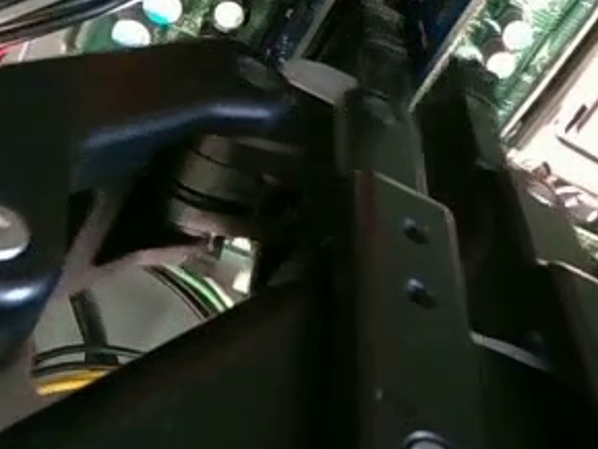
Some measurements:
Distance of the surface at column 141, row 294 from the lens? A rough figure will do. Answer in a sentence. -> From the viewpoint of this photo, the surface at column 141, row 294 is 23 cm away.
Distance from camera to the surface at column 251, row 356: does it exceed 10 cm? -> no
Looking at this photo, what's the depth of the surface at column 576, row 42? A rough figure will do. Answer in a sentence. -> Measured from the camera, the surface at column 576, row 42 is 17 cm away.
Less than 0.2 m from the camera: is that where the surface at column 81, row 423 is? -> yes
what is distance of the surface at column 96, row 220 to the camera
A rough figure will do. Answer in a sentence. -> The range from the camera to the surface at column 96, row 220 is 9 cm.
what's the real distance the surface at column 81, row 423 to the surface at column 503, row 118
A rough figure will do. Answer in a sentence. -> A string stretched from the surface at column 81, row 423 to the surface at column 503, row 118 would measure 14 cm.
